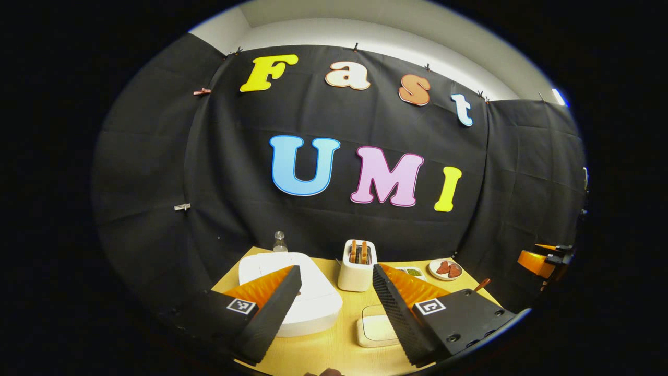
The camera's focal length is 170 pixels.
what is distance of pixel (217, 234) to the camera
29.8 inches
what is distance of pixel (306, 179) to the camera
30.0 inches
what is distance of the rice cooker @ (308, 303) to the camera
11.3 inches
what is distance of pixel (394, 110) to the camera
27.7 inches
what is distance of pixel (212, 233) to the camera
29.2 inches
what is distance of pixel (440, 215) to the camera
31.4 inches
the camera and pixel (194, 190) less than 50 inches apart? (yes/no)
Yes
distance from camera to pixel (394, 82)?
26.8 inches
